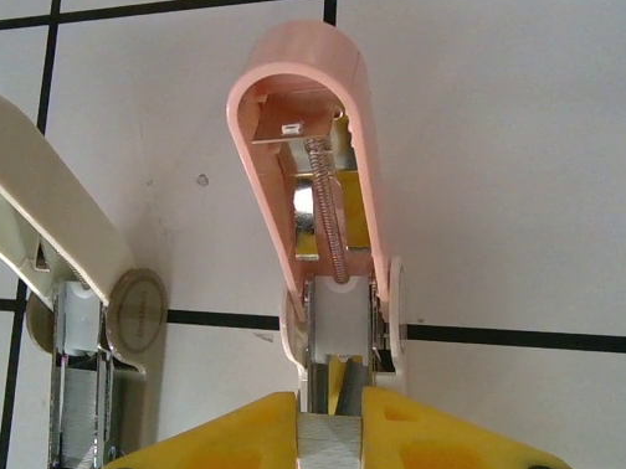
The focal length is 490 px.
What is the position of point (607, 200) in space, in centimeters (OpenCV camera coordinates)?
(7.4, -0.9, 12.1)

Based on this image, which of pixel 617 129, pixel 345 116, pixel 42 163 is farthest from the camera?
pixel 617 129

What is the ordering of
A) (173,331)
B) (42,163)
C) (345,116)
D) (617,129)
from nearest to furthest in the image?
(345,116) → (42,163) → (617,129) → (173,331)

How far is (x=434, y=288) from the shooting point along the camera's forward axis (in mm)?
129

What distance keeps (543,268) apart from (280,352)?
7.3 cm

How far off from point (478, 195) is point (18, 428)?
6.18 inches

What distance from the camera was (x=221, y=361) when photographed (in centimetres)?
14.0

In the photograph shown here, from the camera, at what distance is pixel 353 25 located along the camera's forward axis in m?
0.14

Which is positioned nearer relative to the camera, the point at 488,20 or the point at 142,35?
the point at 488,20

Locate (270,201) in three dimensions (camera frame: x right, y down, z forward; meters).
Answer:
(-0.008, -0.006, 0.092)

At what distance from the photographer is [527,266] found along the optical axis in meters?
0.12

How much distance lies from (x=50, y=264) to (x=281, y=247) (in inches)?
2.48

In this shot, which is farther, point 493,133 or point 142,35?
point 142,35

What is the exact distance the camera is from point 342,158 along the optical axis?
0.282ft

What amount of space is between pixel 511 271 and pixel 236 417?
0.08 m

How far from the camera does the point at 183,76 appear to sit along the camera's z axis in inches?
6.15

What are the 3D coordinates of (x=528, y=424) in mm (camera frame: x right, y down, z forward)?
(53, 47, 119)

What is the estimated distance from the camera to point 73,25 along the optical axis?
0.558ft

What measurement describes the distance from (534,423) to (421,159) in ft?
0.24

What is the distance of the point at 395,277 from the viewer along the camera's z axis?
0.11m

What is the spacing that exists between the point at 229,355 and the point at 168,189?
5.4cm

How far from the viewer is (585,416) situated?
11.6 centimetres

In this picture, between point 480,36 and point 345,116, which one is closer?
point 345,116
